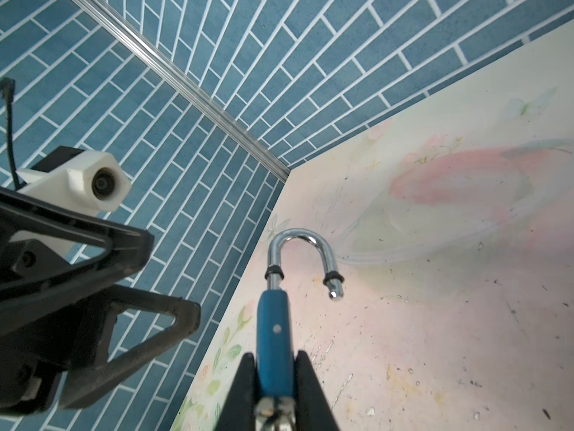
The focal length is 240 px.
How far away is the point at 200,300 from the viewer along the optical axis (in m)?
0.61

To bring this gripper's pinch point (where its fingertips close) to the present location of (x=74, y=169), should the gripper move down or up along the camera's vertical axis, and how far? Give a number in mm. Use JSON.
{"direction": "up", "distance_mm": 81}

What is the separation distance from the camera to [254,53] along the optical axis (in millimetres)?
515

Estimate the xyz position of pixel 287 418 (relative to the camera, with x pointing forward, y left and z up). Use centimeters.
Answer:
(6.2, 0.0, -5.0)

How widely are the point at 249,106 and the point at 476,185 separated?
52.9 centimetres

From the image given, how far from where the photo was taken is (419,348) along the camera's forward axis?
23.4 cm

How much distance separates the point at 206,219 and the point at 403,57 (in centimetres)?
53.1

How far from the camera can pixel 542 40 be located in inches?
13.01

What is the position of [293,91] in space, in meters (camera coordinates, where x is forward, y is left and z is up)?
(0.554, -0.013, 0.256)

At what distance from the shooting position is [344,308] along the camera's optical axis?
12.77 inches

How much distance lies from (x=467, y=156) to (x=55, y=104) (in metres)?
0.75

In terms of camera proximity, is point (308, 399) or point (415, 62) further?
point (415, 62)

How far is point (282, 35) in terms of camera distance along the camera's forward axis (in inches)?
18.31

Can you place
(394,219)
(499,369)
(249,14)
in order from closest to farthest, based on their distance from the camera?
1. (499,369)
2. (394,219)
3. (249,14)

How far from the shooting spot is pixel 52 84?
497 millimetres

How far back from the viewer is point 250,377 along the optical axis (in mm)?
70

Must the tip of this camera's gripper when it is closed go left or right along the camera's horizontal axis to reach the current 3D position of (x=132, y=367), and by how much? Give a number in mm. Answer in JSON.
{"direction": "left", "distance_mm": 67}

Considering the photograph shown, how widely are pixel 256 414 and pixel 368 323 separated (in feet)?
0.84

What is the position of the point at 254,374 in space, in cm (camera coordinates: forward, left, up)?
(7.0, 1.0, -4.4)

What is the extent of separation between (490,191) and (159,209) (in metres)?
0.61

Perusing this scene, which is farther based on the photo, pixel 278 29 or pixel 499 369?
pixel 278 29

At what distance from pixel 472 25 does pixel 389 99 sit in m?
0.14

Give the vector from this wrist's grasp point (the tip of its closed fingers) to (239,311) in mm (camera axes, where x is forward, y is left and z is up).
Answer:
(440, 101, -148)

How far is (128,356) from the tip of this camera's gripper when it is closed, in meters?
0.07

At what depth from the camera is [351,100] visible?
0.52 m

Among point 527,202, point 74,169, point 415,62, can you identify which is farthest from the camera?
point 415,62

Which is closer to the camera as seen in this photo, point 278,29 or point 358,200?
point 358,200
